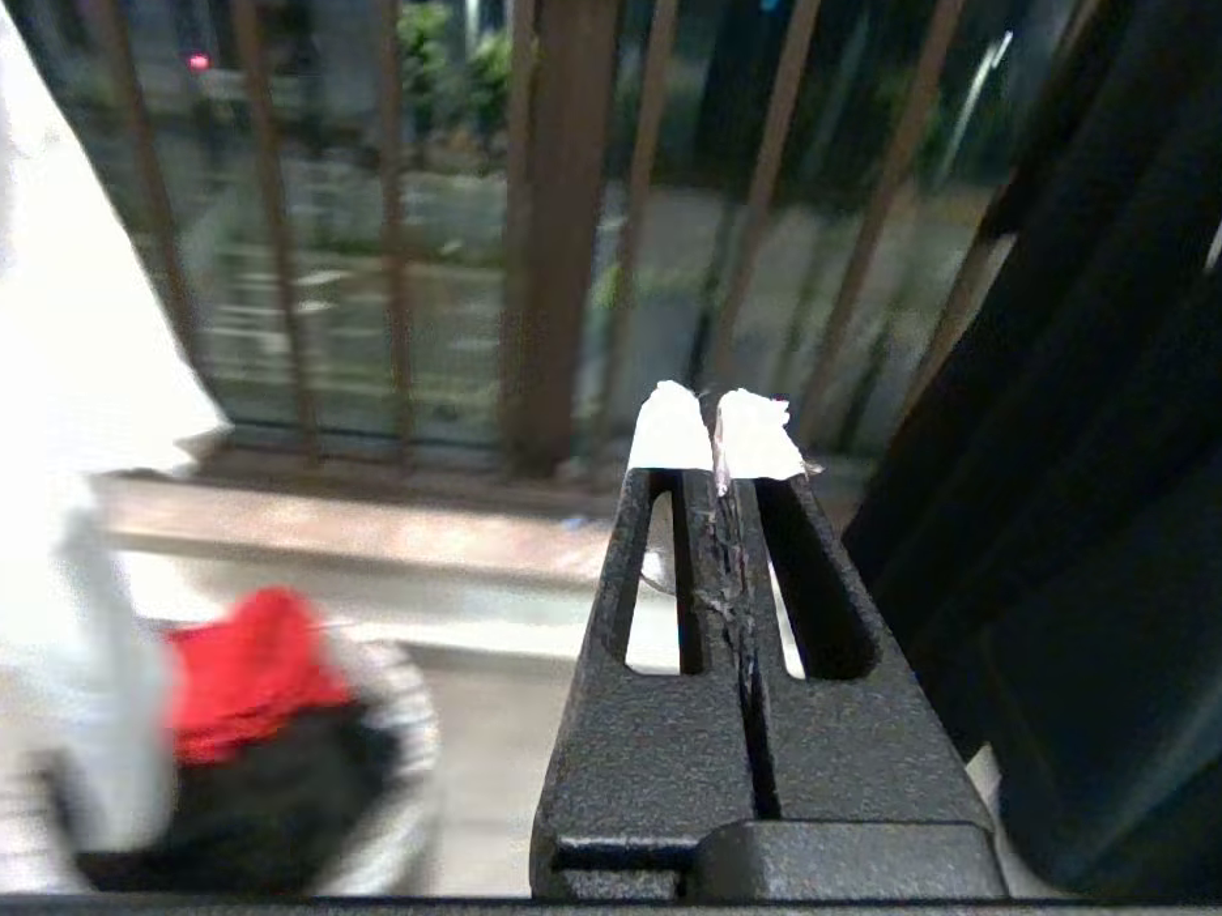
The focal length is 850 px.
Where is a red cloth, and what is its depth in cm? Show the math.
Pixel: (258, 676)
Endpoints: (215, 623), (269, 736)
Span in pixels = √((269 − 215)² + (736 − 623)²) = 125 px
Actual span ≈ 12.5 cm
Distance = focal length × actual span ÷ span in pixels = 850 × 12.5 ÷ 125 = 85.0 cm
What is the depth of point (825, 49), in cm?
76.6
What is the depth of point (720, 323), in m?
0.982
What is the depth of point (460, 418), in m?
1.110
